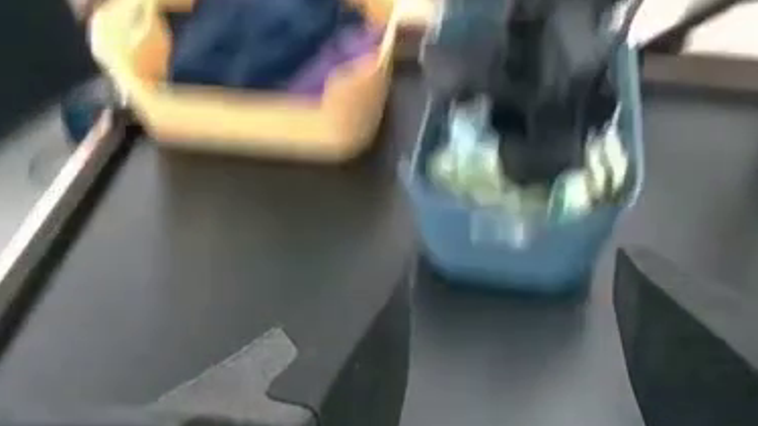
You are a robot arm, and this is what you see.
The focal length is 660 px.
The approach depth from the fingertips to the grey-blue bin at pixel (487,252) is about 0.351 meters.
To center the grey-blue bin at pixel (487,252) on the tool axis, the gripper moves 0.013 meters right and 0.185 meters down.
